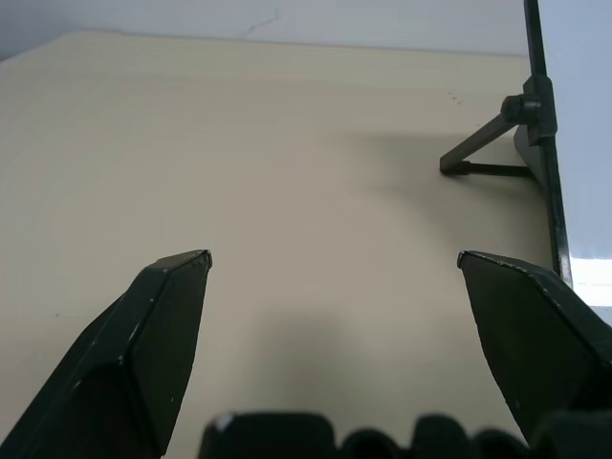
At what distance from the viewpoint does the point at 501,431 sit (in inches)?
2.36

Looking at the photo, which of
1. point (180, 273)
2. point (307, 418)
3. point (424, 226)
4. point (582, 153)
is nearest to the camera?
point (307, 418)

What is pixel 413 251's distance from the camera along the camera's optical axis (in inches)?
8.48

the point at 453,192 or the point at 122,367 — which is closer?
the point at 122,367

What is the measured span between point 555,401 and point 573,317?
1.6 centimetres

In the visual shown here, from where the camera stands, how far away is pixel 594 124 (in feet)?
0.580

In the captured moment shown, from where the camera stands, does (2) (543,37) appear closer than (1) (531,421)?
No

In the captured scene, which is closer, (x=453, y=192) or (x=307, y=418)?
(x=307, y=418)

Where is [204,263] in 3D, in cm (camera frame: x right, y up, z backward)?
(-2.7, -0.8, -9.9)

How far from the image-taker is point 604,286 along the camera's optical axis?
0.157 m

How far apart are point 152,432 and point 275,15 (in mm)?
546

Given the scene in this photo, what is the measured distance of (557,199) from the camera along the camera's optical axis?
167mm

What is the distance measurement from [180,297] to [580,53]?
8.74 inches

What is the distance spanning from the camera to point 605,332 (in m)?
0.062

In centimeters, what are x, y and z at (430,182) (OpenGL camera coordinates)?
(9.1, 3.6, -27.3)

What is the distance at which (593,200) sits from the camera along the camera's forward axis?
0.548 feet

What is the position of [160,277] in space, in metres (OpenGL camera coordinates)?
(-0.028, -0.009, -0.073)

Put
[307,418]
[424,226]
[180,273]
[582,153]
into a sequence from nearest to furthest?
[307,418], [180,273], [582,153], [424,226]

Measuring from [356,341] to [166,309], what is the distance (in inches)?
3.67

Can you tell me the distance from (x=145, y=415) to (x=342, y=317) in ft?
0.347

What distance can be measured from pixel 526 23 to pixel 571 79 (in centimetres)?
3.9

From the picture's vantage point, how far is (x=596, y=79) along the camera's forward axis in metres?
0.183

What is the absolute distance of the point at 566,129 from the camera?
0.578ft
